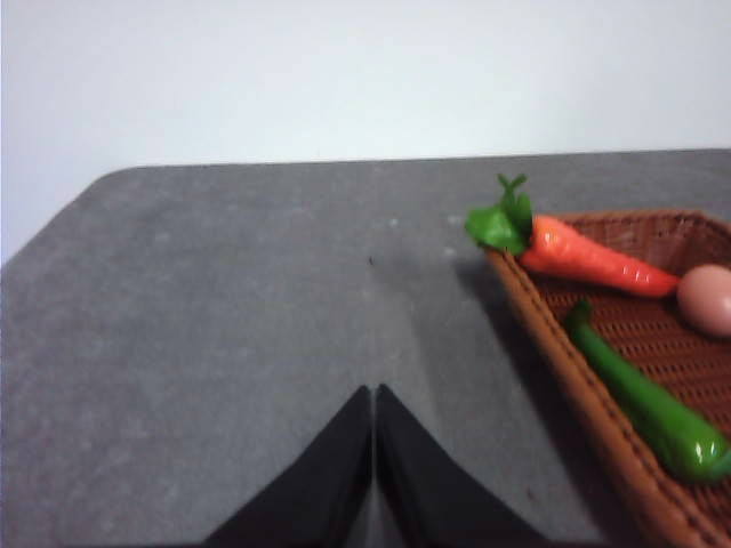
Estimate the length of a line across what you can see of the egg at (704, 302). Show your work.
Physical size ≈ 4.9 cm
Endpoints: (704, 265), (704, 331)
Size in the image = 331 − 265 = 66 px
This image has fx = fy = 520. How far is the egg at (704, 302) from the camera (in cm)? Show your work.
Distance from the camera = focal length × physical size / size in the image = 520 × 4.9 / 66 = 38.6 cm
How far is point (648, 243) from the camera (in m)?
0.436
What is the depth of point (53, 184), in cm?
73.5
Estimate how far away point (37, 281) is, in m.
0.477
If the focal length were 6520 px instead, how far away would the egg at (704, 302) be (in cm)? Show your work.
Distance from the camera = focal length × physical size / size in the image = 6520 × 4.9 / 66 = 484.1 cm
